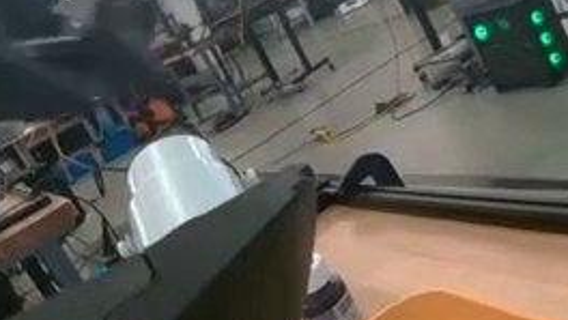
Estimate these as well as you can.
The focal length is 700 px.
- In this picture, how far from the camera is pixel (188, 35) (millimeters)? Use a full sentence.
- The depth of pixel (188, 35) is 5131 millimeters.
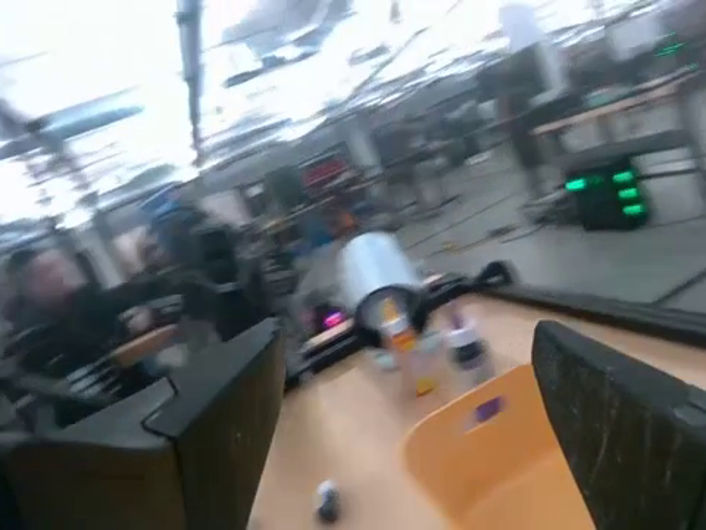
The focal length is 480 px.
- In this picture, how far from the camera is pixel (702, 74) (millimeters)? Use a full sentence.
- The depth of pixel (702, 74) is 3287 millimeters.
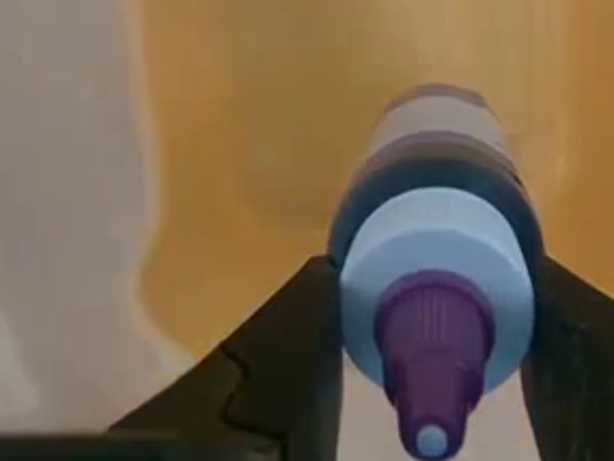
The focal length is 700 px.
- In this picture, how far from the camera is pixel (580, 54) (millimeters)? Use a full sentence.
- The depth of pixel (580, 54) is 212 millimeters.
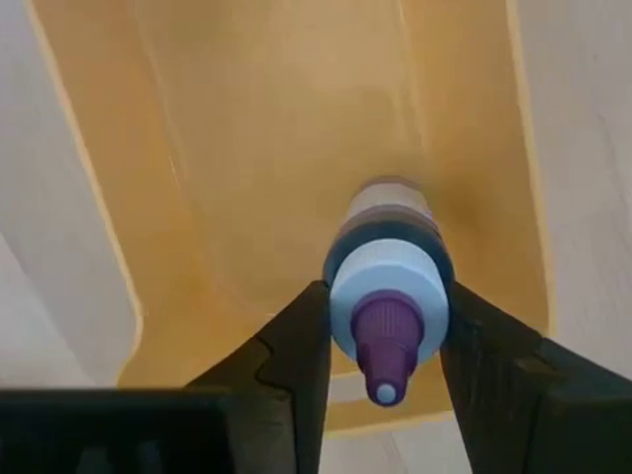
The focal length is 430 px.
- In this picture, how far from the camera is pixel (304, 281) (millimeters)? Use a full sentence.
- The depth of pixel (304, 281) is 205 millimeters.
